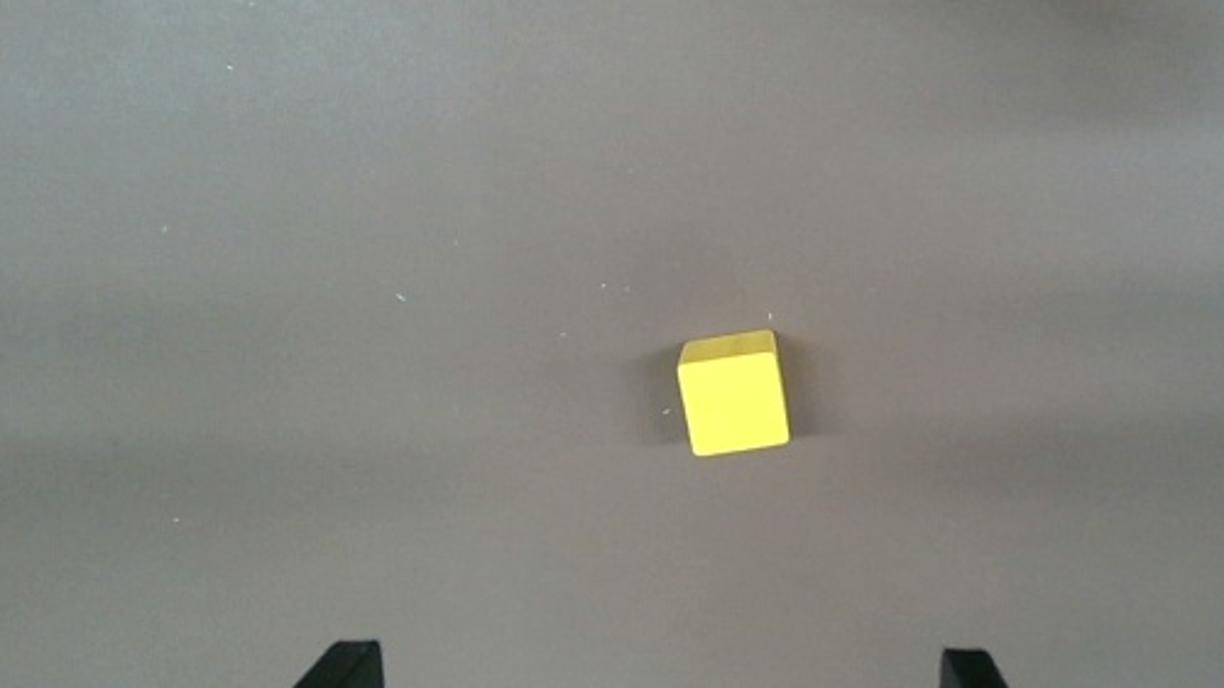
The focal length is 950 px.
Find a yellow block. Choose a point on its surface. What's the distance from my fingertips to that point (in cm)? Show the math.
Where the fingertips would meet: at (670, 672), depth ≈ 16.4 cm
Yellow block: at (730, 373), depth ≈ 46.6 cm
Ahead = object depth − fingertip depth = 46.6 − 16.4 = 30.2 cm
Right of the fingertips ≈ 1.0 cm
Down from the fingertips ≈ -3.7 cm
Total distance = √(ahead² + right² + down²) = √(30.2² + 1.0² + (-3.7)²) = 30.4 cm
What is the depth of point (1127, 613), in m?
0.553
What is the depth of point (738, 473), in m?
0.536
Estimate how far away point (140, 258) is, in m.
0.511
